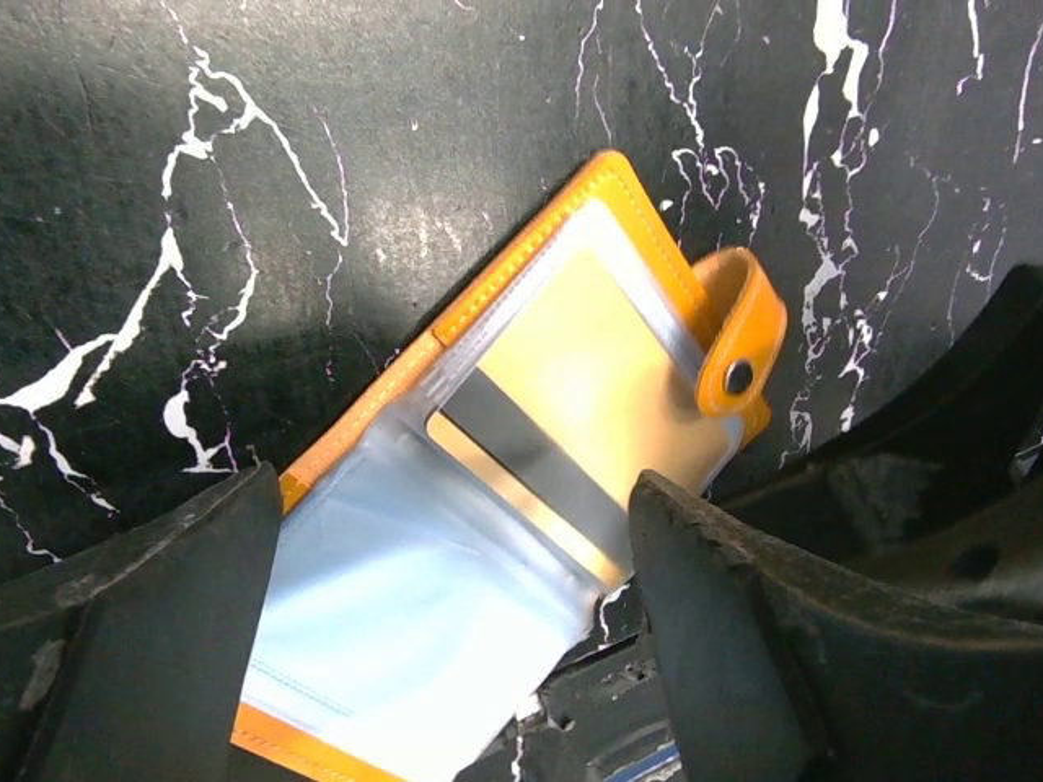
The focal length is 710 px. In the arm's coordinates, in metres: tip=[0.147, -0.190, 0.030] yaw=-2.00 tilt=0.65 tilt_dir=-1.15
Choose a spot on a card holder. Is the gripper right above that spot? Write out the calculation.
Card holder: at (450, 554)
Where the gripper would land: (425, 457)
Error right in the picture ≈ 0.005 m
Error up in the picture ≈ -0.028 m
Picture right, in the arm's axes = (cos(yaw), sin(yaw)) = (cos(-2.00), sin(-2.00)) = (-0.416, -0.909)
Picture up, in the arm's axes = (-sin(yaw), cos(yaw)) = (0.909, -0.416)
Move = error right · picture right + error up · picture up = 0.005 · (-0.416, -0.909) + (-0.028) · (0.909, -0.416) = (-0.028, 0.007) m
Goal = tip + move = (0.147, -0.190) + (-0.028, 0.007) = (0.119, -0.183) m
Length of the move = √((-0.028)² + 0.007²) = 0.029 m
Lined up (within 0.02 m)? 0.029 ≥ 0.02, so no
